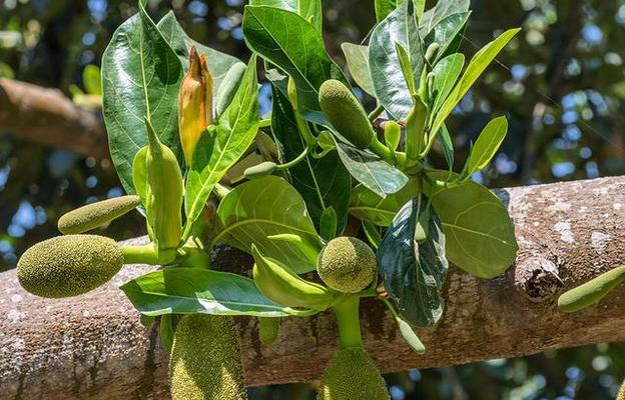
The vector from the elongated green bud near x=163, y=193 to the stem near x=349, y=322 has a length of 0.156 m.
The vector from the flower bud near x=194, y=104 to the young green jackfruit near x=69, y=265 has a length of 0.173 m.
The vector from the green leaf near x=138, y=92 to the surface at x=527, y=299 has a length of 0.318 m.
The vector from the surface at x=171, y=65 to the surface at x=43, y=286 has a length of 0.242 m.
The young green jackfruit near x=69, y=265 appears at a camera distance of 0.997 m.
The green leaf near x=138, y=92 has a depth from the camera of 1.173 m.
